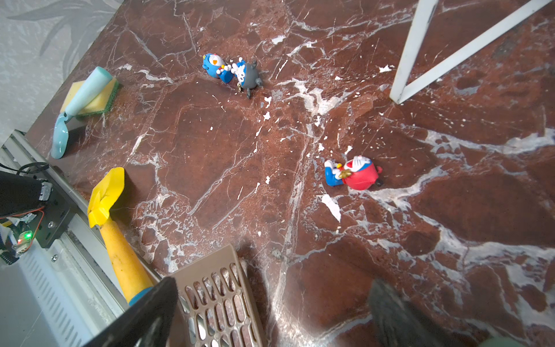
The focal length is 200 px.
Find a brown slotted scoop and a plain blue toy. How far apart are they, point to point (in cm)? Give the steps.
Brown slotted scoop: pixel (216, 319), depth: about 18.9 cm
Plain blue toy: pixel (214, 65), depth: about 28.2 cm
Difference in the image plane: about 28.0 cm
Depth difference = 28.2 - 18.9 = 9.3 cm
Straight-line distance = sqrt(difference in the image plane^2 + depth difference^2) = sqrt(28.0^2 + 9.3^2) = 29.5 cm
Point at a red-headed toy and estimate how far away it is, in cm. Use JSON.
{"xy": [359, 172], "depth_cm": 16.6}
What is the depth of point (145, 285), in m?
0.212
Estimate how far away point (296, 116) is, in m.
0.237
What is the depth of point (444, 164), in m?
0.172
